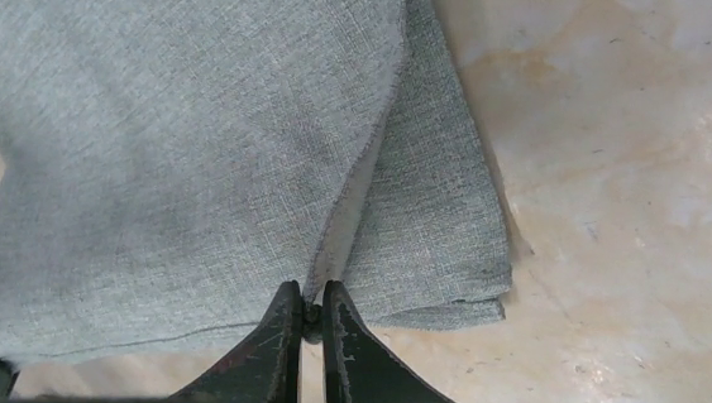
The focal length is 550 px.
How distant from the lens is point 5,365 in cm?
24.1

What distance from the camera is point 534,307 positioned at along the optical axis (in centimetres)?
18.0

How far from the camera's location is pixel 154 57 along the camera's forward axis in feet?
0.65

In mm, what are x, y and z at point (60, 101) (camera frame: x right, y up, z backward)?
(-133, 45, -240)

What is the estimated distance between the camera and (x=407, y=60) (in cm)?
15.2

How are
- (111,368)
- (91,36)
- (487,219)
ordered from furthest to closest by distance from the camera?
(111,368) > (91,36) > (487,219)

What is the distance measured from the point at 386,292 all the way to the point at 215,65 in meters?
0.10

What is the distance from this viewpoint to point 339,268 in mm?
182

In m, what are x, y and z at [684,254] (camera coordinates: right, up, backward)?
(0.087, -0.014, -0.148)

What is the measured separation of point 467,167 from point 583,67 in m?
0.04

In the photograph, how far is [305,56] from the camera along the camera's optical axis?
0.17m

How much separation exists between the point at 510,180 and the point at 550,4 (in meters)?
0.05

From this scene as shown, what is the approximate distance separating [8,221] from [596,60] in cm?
26.1

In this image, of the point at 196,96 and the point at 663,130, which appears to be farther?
the point at 196,96

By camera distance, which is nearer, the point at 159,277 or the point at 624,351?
the point at 624,351

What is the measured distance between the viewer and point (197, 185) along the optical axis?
0.21 meters

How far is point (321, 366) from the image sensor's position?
0.10 meters

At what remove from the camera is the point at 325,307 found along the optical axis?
12.0cm

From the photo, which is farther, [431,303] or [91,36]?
[91,36]

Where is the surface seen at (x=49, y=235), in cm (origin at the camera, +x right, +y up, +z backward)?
(-13.7, -1.5, -23.8)

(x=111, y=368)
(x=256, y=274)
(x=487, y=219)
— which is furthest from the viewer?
(x=111, y=368)

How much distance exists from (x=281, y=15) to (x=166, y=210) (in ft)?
0.30

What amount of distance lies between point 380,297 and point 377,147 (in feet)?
0.17
